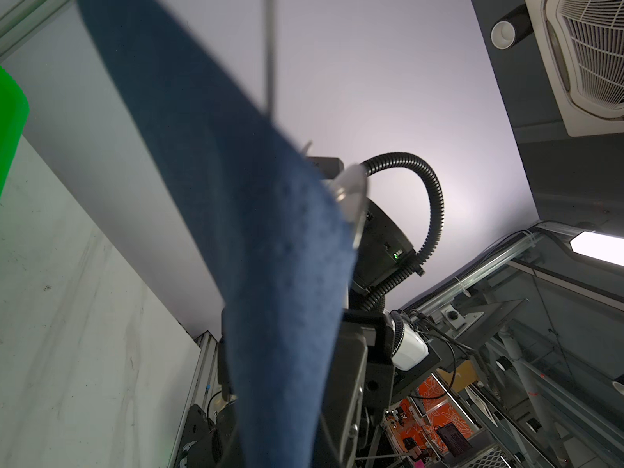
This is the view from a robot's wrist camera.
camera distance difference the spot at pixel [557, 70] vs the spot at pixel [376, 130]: 1026 millimeters
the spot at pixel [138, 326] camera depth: 467 millimeters
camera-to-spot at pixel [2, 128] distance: 303 millimeters
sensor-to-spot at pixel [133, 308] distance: 480 millimeters
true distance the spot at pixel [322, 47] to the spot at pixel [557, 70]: 1833 millimeters
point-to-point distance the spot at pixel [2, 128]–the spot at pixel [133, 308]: 327 millimeters
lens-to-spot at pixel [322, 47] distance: 579 millimeters
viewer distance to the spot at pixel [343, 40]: 584 millimeters
